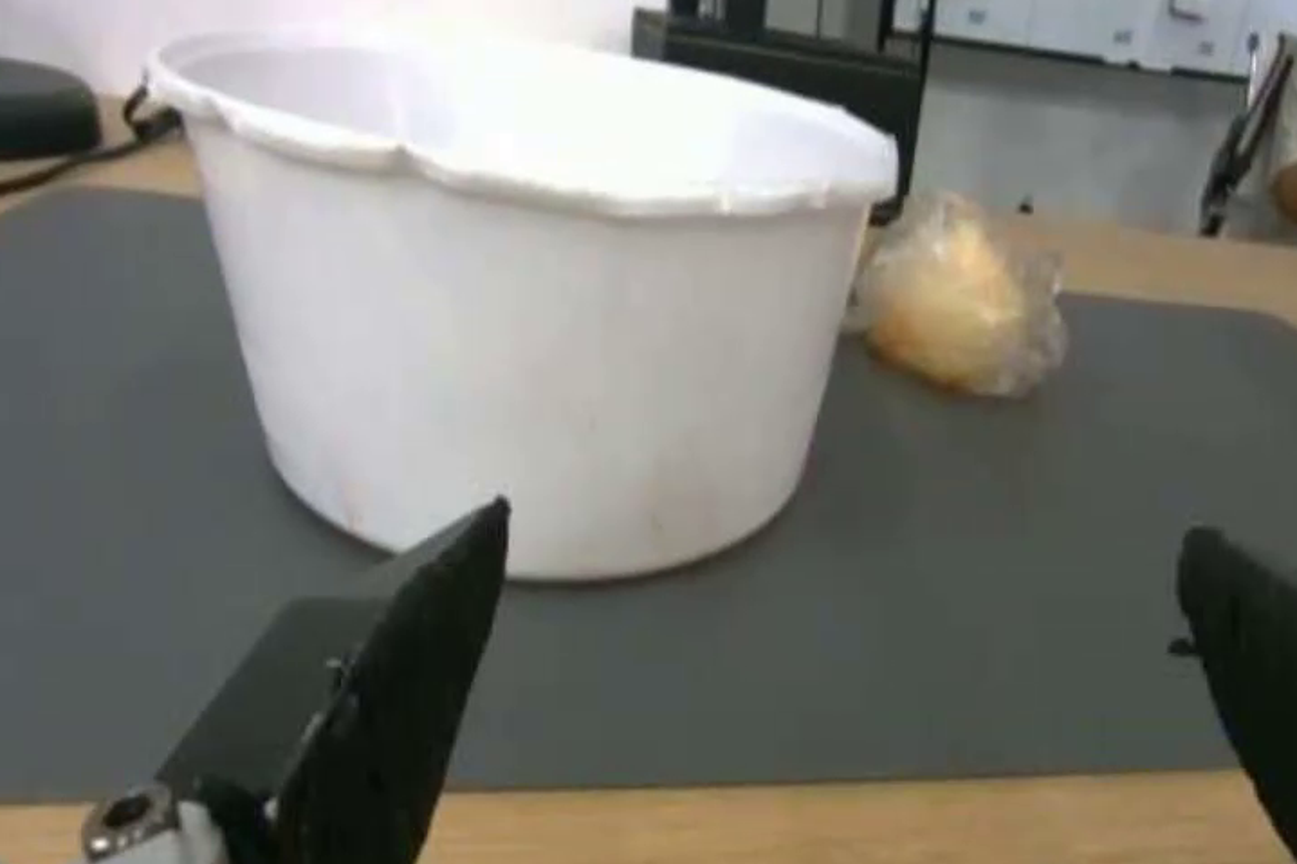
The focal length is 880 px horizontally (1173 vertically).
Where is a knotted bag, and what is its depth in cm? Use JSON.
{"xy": [962, 300], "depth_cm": 39.6}
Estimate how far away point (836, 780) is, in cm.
21.0
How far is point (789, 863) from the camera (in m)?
0.191
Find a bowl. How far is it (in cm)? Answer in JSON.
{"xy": [540, 356], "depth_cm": 21.5}
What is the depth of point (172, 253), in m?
0.410
